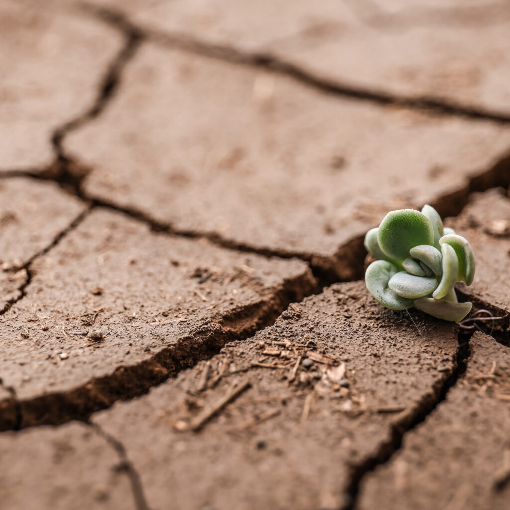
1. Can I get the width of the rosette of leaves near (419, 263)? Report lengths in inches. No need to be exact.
about 1 inch
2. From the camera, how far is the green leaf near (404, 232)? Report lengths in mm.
about 178 millimeters
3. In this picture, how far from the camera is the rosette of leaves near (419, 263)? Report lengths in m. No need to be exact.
about 0.18 meters
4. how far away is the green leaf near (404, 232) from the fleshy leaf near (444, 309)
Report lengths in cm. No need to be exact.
about 2 centimeters
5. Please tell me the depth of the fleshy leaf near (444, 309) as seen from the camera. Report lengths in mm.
about 176 millimeters
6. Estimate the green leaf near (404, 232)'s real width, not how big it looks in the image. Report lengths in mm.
about 13 millimeters
